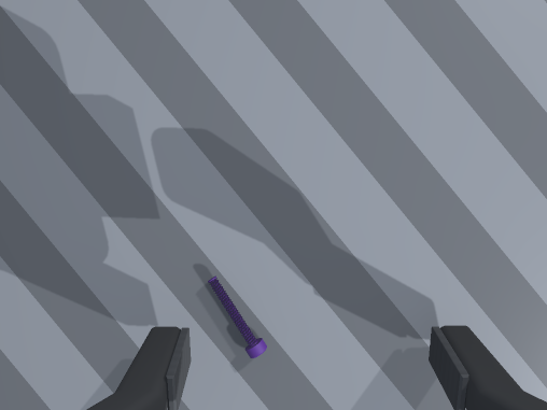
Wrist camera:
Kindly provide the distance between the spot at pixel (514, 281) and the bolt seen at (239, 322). That's roughly 7.7 centimeters.
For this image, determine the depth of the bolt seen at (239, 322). It's roughly 13.7 centimeters from the lens.
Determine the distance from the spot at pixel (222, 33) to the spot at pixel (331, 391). Roughly 10.5 centimeters.
